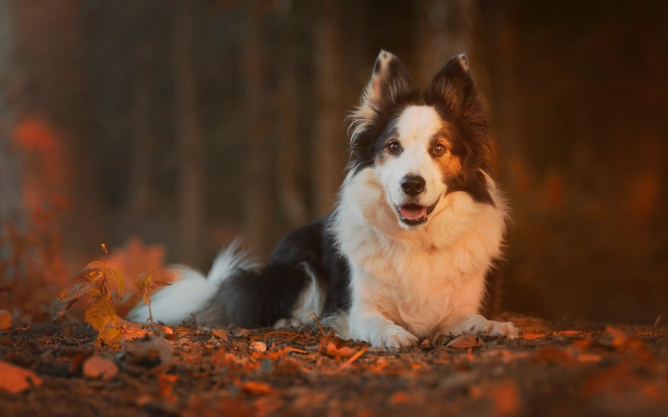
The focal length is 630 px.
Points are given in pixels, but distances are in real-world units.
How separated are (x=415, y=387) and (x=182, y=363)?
1393mm

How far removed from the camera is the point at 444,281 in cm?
484

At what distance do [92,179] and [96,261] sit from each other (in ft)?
21.7

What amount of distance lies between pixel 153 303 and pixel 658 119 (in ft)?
43.0

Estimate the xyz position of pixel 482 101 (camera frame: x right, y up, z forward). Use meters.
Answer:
(1.27, 0.92, 5.44)

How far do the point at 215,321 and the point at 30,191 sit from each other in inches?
207

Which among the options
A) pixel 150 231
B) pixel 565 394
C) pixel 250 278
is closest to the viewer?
pixel 565 394

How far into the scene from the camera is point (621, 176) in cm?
1454

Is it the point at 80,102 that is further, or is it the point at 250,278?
the point at 80,102

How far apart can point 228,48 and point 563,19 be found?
10.1m

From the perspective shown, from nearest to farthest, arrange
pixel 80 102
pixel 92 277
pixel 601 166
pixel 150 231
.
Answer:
pixel 92 277 < pixel 80 102 < pixel 601 166 < pixel 150 231

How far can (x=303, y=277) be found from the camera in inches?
226

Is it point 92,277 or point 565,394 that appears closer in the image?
point 565,394

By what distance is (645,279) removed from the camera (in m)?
11.9

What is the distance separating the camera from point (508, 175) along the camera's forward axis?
990cm

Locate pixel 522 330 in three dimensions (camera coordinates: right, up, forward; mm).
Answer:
(1547, -1004, 5199)

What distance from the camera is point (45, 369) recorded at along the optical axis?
3230mm

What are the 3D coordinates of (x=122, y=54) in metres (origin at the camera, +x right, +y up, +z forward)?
(-8.63, 6.29, 25.86)

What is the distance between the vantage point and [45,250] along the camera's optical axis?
767 cm

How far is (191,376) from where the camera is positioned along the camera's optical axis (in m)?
3.24

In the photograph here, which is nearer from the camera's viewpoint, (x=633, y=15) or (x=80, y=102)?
(x=80, y=102)

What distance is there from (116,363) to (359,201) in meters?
2.34

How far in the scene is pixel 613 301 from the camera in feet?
35.8
